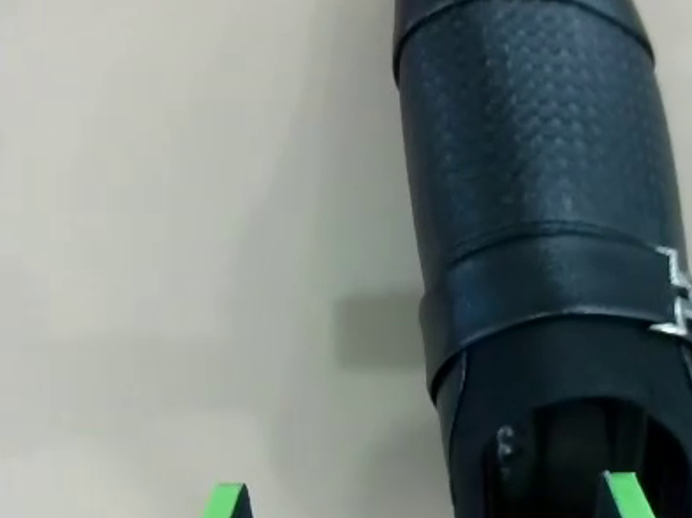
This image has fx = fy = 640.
Between the spot at [155, 504] and the spot at [527, 363], the lens is nearest to the spot at [527, 363].
Straight-line distance, the spot at [155, 504] to the spot at [189, 170]: 5.8 in.
The distance between the lens and the spot at [678, 55] is 7.8 in.
The distance from the spot at [268, 367] to the spot at [527, 363] is 5.1 in.
The real-world distance between the spot at [678, 55] and the spot at [289, 441] is approximately 8.2 in.
The distance from the camera to the spot at [189, 170] is 9.2 in.
